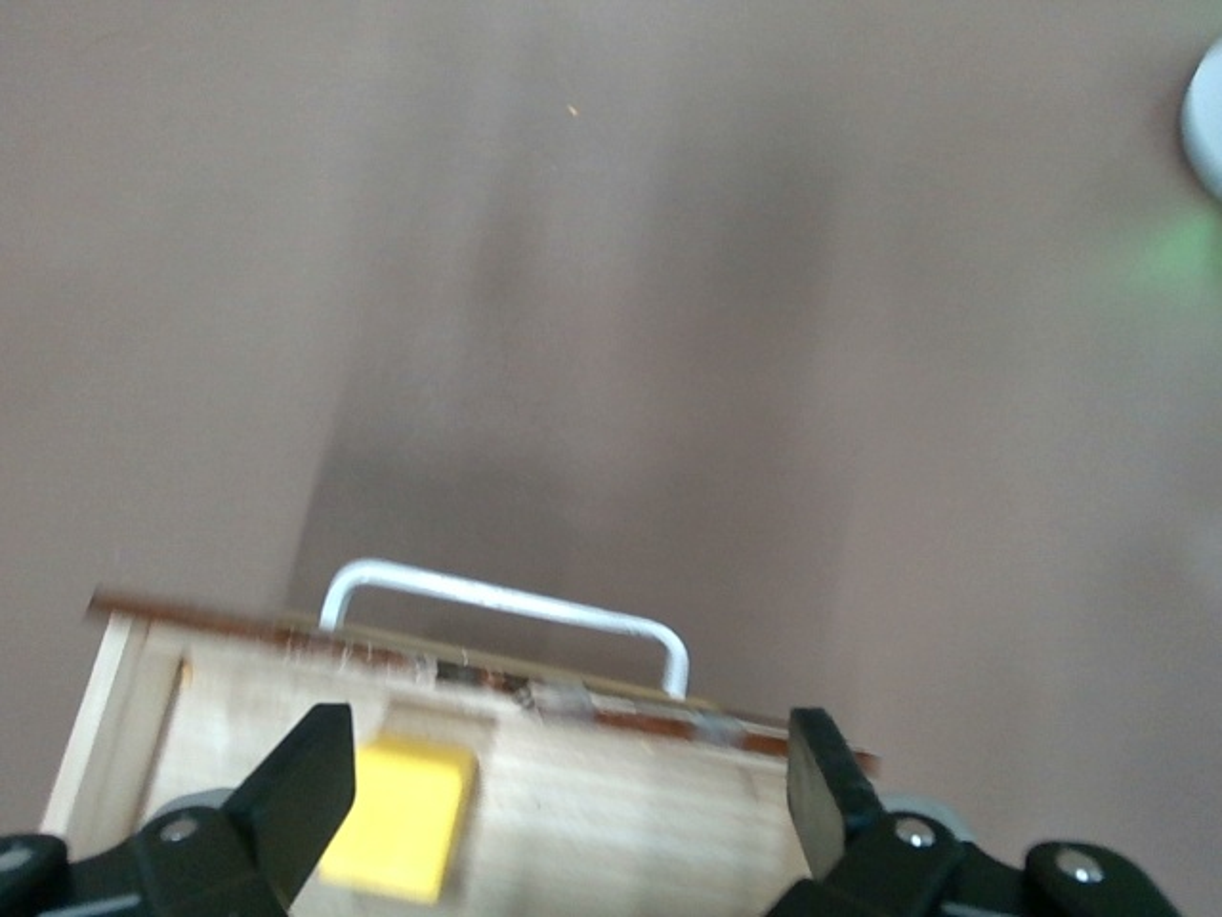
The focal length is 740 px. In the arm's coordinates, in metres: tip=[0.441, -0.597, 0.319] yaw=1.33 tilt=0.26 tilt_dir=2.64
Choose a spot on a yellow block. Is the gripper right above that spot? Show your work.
Yellow block: pixel (392, 845)
Spot straight below the gripper: (570, 643)
Error right in the picture ≈ -0.082 m
Error up in the picture ≈ -0.079 m
Picture right, in the arm's axes = (cos(yaw), sin(yaw)) = (cos(1.33), sin(1.33)) = (0.238, 0.971)
Picture up, in the arm's axes = (-sin(yaw), cos(yaw)) = (-0.971, 0.238)
Move = error right * picture right + error up * picture up = -0.082 * (0.238, 0.971) + (-0.079) * (-0.971, 0.238) = (0.057, -0.098) m
Goal = tip + move = (0.441, -0.597) + (0.057, -0.098) = (0.498, -0.695) m
Distance to move = sqrt(0.057^2 + (-0.098)^2) = 0.113 m
Lined up (within 0.02 m)? 0.113 >= 0.02, so no
